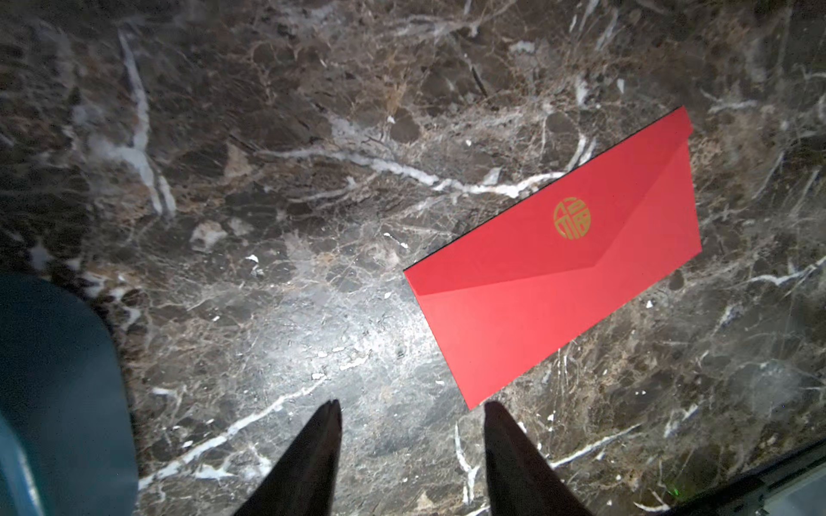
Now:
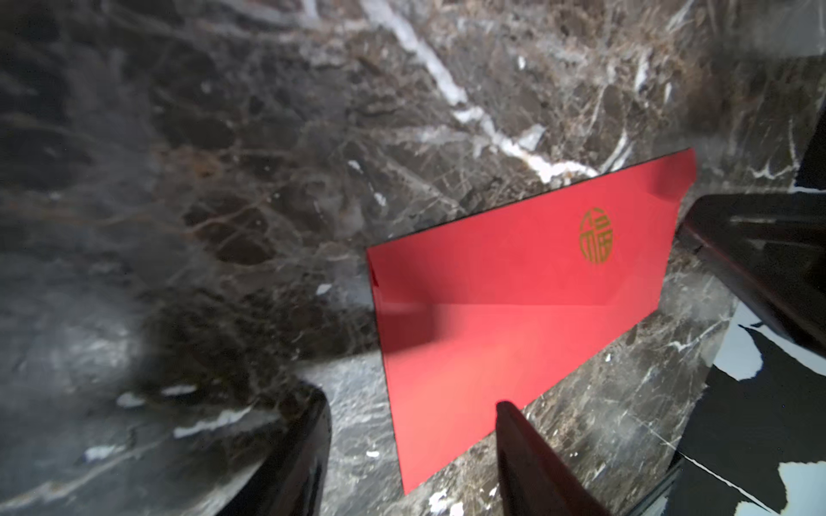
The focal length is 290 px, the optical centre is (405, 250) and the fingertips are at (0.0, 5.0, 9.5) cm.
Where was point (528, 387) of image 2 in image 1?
[554, 336]
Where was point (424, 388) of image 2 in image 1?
[462, 341]
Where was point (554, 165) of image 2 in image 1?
[518, 184]
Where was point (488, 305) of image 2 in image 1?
[489, 285]
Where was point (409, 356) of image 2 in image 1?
[445, 323]
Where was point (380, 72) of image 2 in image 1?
[388, 189]
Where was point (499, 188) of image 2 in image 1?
[477, 214]
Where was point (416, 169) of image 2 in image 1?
[419, 224]
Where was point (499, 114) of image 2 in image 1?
[462, 175]
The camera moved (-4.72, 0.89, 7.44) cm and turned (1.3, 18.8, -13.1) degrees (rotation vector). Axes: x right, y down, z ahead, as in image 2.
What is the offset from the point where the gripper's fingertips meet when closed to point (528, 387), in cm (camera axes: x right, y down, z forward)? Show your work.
In image 1: (554, 336)
Lens distortion: small
With the camera's turn undone = (554, 336) rotated by (-1.3, -18.8, 13.1) degrees = (428, 354)
Parallax in x = 428 − 528 = -100 px
Pixels from centre = 428 − 405 = 23 px
Depth = (focal length × move right − pixels from centre × move ahead) / parallax = (290 × (-4.72) − 23 × 7.44) / (-100) = (-1368.8 − 171.12) / (-100) = -1539.92 / (-100) = 15.4 cm
Right of the camera ≈ 6.5 cm
Down from the camera ≈ 6.8 cm
From the fingertips = (right, down, depth) − fingertips = (6.5, 6.8, 15.4) − (0.0, 5.0, 9.5) = (6.5, 1.8, 5.9) cm
If I closed now, would that point be between the fingertips? no
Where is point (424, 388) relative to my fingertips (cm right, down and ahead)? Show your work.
In image 1: (462, 341)
Lens distortion: small
With the camera's turn undone = (462, 341) rotated by (-1.3, -18.8, 13.1) degrees = (344, 348)
Parallax in x = 344 − 424 = -80 px
Pixels from centre = 344 − 405 = -61 px
Depth = (focal length × move right − pixels from centre × move ahead) / parallax = (290 × (-4.72) − (-61) × 7.44) / (-80) = (-1368.8 − (-453.84)) / (-80) = -914.96 / (-80) = 11.4 cm
Right of the camera ≈ 0.7 cm
Down from the camera ≈ 5.1 cm
From the fingertips = (right, down, depth) − fingertips = (0.7, 5.1, 11.4) − (0.0, 5.0, 9.5) = (0.7, 0.1, 1.9) cm
If I closed now, would that point be between the fingertips? no
